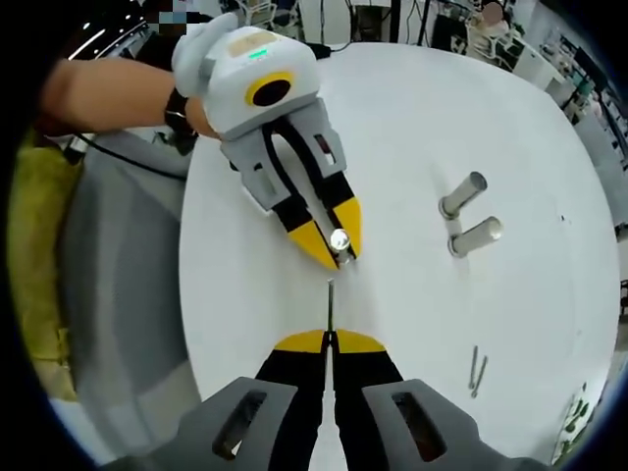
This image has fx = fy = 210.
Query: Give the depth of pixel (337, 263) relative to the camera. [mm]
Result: approximately 164 mm
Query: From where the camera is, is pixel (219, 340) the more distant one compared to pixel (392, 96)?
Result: no
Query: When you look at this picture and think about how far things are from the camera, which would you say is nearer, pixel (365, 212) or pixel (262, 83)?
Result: pixel (262, 83)
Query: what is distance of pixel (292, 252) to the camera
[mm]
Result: approximately 196 mm
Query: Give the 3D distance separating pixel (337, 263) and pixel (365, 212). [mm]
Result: approximately 66 mm
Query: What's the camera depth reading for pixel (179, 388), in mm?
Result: approximately 166 mm
